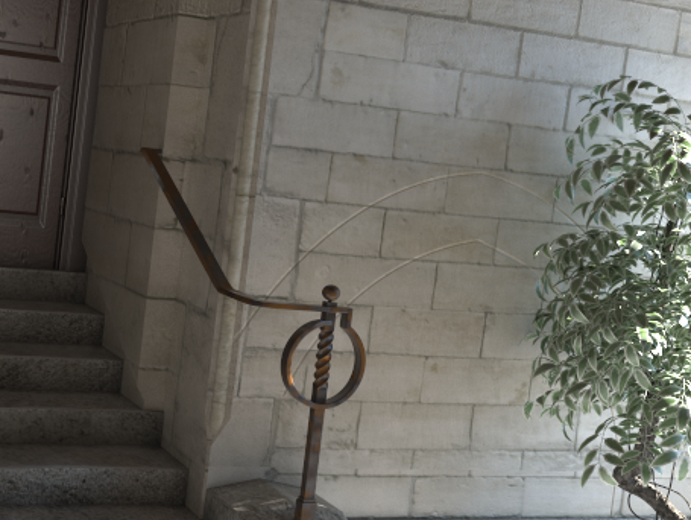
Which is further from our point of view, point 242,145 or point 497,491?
point 497,491

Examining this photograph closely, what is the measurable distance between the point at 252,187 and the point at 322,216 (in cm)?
22

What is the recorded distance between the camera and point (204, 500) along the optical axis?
3588 mm

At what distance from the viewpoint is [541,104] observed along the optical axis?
390 cm

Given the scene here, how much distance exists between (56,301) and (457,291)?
143 centimetres

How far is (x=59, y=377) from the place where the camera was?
4016 millimetres

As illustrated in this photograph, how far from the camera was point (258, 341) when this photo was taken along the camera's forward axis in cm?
360

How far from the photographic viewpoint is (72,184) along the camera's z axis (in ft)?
14.8

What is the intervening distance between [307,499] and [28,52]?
192 cm

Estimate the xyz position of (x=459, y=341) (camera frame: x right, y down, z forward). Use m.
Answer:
(0.32, 0.23, 3.87)

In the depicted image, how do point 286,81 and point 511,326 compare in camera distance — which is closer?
point 286,81

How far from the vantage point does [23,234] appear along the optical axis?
4.48 meters

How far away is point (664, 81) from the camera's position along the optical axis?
4.08 m

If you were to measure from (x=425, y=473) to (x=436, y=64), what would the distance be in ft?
3.80

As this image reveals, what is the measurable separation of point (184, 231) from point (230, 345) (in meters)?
0.33

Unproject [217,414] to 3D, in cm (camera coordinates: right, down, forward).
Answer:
(-34, 41, 358)

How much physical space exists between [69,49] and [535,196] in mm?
1660

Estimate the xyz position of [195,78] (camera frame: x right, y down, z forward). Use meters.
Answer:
(-0.43, -0.52, 3.84)

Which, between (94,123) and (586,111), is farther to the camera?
(94,123)

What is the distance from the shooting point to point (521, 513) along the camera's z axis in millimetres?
4036

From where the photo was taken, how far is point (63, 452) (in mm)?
3682

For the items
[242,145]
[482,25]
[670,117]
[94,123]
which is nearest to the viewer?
[242,145]

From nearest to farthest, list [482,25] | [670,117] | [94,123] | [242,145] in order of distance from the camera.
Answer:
1. [242,145]
2. [482,25]
3. [670,117]
4. [94,123]
